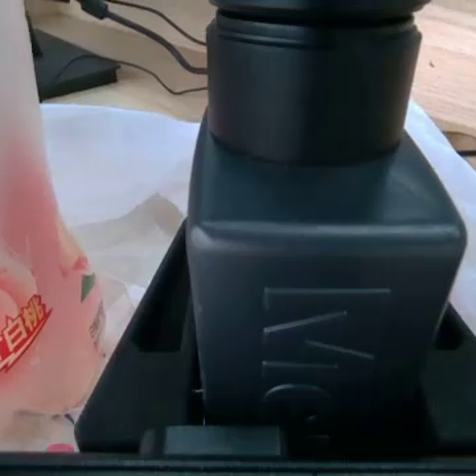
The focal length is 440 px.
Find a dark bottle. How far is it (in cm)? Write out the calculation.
Position in the image: (325, 232)
Opposite edges: (191, 216), (459, 216)
Size in pixels = 459 - 191 = 268 px
Real size ≈ 3.5 cm
Depth = focal length * real size / size in pixels = 440 * 3.5 / 268 = 5.7 cm
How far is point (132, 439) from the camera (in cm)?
6.7
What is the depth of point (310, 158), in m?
0.063
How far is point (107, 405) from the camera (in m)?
0.071
